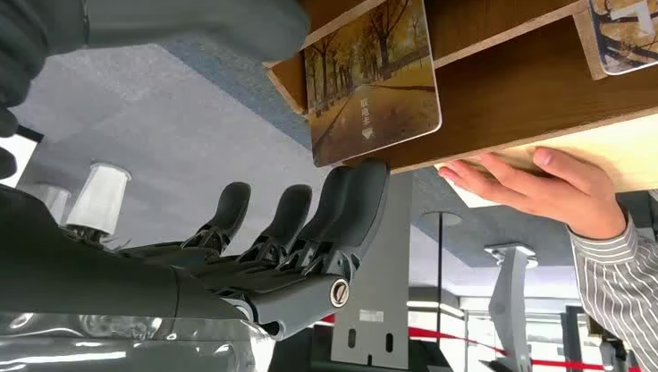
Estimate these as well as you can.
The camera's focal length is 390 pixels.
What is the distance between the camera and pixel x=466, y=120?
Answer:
about 0.132 metres
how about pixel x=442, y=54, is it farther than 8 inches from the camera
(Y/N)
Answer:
N
